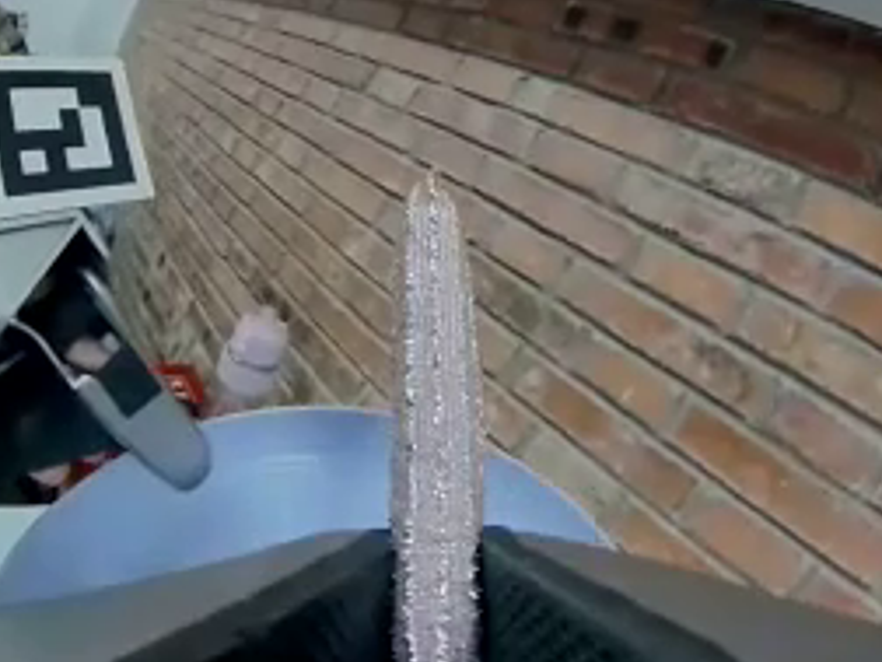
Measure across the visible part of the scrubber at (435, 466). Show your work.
Real span ≈ 1.9 cm
Opposite edges: (394, 465), (484, 469)
Span in pixels = √((484 − 394)² + (469 − 465)²) = 90 px
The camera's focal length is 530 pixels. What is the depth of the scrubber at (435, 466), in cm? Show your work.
Depth = focal length × real span ÷ span in pixels = 530 × 1.9 ÷ 90 = 11.2 cm
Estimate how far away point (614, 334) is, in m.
0.521
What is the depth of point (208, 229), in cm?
113.1
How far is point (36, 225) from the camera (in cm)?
15.5
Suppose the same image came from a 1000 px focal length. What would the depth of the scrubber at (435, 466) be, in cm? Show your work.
Depth = focal length × real span ÷ span in pixels = 1000 × 1.9 ÷ 90 = 21.1 cm
